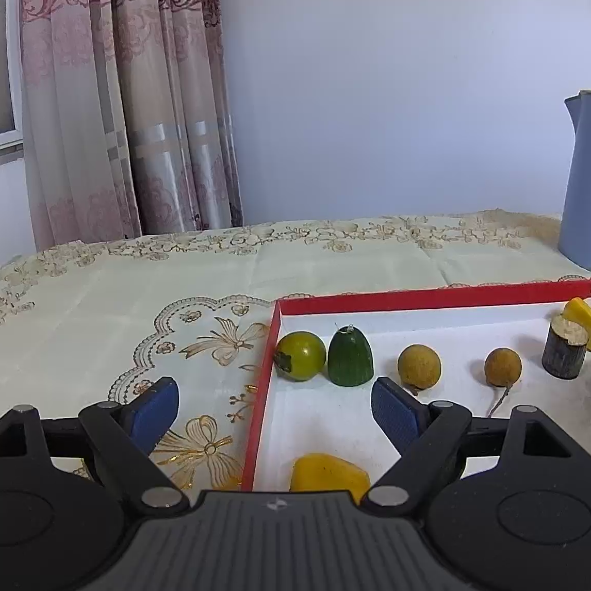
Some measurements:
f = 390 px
Relative to the red-rimmed white tray at pixel (285, 412), the yellow fruit wedge at pixel (578, 312) is, in the camera's directions, 24.8 centimeters to the right, 6.0 centimeters up and 1.1 centimeters forward.
In this photo, the way the yellow fruit wedge must go, left or right, to reach the green-yellow round fruit at pixel (300, 356) is left.
